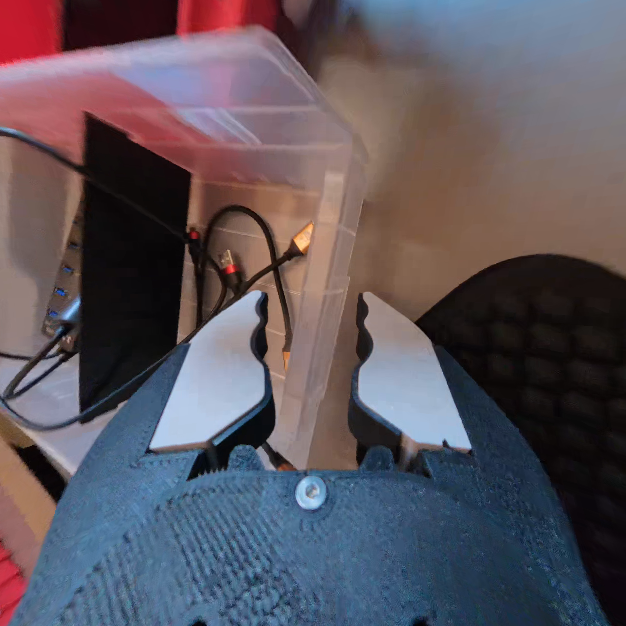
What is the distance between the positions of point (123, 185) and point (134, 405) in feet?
0.54

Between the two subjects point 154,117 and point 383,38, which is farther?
point 383,38

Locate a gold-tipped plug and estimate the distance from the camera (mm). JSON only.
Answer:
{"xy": [302, 238], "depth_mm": 178}

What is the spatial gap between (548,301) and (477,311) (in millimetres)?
28

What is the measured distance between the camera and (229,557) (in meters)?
0.04

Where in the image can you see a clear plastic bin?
[236,112]

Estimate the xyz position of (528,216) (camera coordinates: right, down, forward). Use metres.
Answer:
(0.111, -0.050, 0.136)

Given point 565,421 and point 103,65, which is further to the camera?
point 565,421

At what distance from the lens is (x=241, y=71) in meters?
0.09

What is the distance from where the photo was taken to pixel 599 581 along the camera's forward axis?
0.13 m

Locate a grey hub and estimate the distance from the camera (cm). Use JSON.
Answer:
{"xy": [67, 270], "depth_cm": 23.9}

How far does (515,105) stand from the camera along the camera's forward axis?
0.13 metres

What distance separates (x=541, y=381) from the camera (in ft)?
0.41

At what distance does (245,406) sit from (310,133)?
0.379 feet

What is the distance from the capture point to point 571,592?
0.04 meters

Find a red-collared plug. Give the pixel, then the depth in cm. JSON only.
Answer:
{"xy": [227, 261], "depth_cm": 20.8}

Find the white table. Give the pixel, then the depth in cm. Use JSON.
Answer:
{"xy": [60, 437], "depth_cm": 17.4}

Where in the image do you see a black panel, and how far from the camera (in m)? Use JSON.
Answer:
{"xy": [133, 257], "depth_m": 0.189}

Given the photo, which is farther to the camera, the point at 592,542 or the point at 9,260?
the point at 9,260

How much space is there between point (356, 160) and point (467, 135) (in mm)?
68

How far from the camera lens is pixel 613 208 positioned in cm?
12.3

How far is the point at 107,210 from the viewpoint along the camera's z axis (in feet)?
0.55

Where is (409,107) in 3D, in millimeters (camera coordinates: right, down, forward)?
(56, -119, 152)
